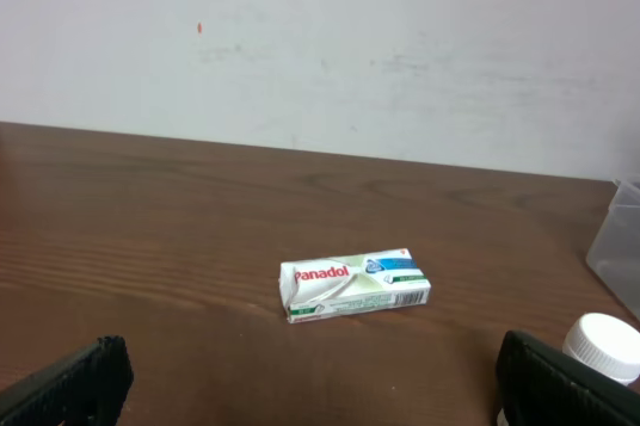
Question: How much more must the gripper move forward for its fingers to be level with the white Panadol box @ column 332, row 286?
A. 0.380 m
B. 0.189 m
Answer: B

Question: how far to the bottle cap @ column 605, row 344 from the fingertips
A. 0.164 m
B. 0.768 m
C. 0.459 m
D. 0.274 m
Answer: A

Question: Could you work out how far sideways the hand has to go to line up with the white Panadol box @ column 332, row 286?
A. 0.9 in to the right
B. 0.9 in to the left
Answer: A

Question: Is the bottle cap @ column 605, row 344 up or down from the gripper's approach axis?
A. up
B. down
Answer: B

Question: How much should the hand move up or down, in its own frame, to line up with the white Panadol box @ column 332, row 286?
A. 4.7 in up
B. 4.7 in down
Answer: B

